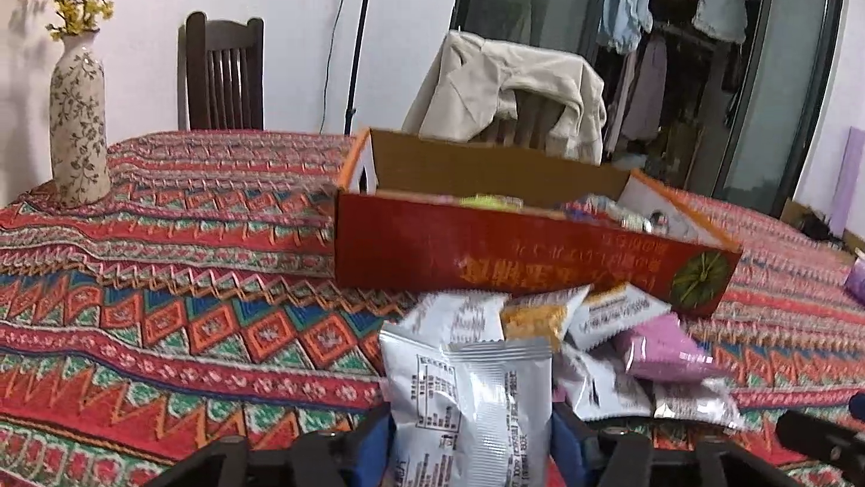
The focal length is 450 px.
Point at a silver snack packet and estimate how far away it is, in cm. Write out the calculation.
Position in the image: (469, 407)
Endpoints: (395, 428), (549, 437)
Size in the image = √((549 − 395)² + (437 − 428)²) = 154 px
Physical size ≈ 4.5 cm
Distance = focal length × physical size ÷ size in the image = 450 × 4.5 ÷ 154 = 13.1 cm
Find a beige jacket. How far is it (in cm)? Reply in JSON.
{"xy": [472, 80], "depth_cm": 114.9}
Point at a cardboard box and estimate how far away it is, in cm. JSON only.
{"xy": [396, 234], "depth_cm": 28.3}
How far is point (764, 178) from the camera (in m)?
2.365
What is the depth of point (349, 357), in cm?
24.2
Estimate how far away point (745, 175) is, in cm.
237.7
